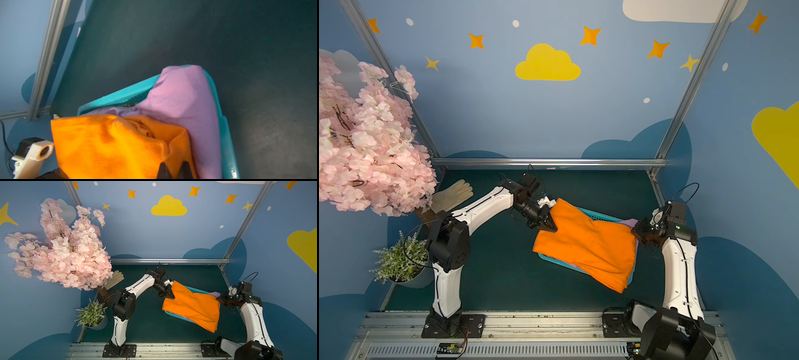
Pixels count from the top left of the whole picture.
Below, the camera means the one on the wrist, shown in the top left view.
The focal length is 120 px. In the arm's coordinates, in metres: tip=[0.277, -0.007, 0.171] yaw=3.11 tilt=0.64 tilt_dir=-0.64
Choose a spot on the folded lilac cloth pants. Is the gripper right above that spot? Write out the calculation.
Folded lilac cloth pants: pixel (183, 96)
Going straight down, the gripper lands at: (214, 123)
Offset right in the image: about -0.005 m
Offset up in the image: about 0.054 m
Image right, in the arm's axes = (cos(yaw), sin(yaw)) = (cos(3.11), sin(3.11)) = (-1.000, 0.032)
Image up, in the arm's axes = (-sin(yaw), cos(yaw)) = (-0.032, -1.000)
Move = offset right * image right + offset up * image up = -0.005 * (-1.000, 0.032) + 0.054 * (-0.032, -1.000) = (0.003, -0.054) m
New position = tip + move = (0.277, -0.007) + (0.003, -0.054) = (0.280, -0.061) m
Length of the move = sqrt(0.003^2 + (-0.054)^2) = 0.054 m
Lined up (within 0.02 m)? 0.054 >= 0.02, so no
